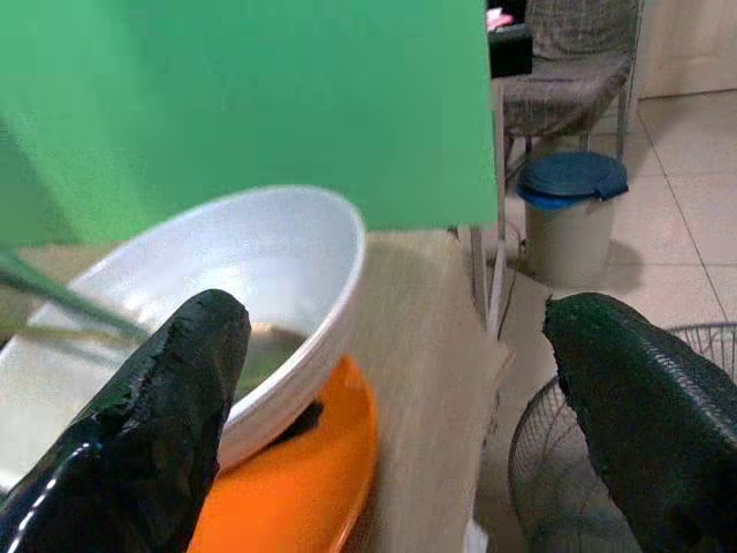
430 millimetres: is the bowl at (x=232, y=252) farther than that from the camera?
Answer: no
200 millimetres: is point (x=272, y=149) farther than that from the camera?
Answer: yes
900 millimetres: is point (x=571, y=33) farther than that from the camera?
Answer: yes
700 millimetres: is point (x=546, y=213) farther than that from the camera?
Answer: yes
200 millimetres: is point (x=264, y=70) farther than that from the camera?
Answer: yes
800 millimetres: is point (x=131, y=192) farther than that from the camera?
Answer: no
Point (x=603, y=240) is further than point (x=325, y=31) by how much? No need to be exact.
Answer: Point (x=603, y=240) is farther by 824 millimetres.
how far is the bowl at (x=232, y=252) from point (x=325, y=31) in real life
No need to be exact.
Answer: approx 132 millimetres
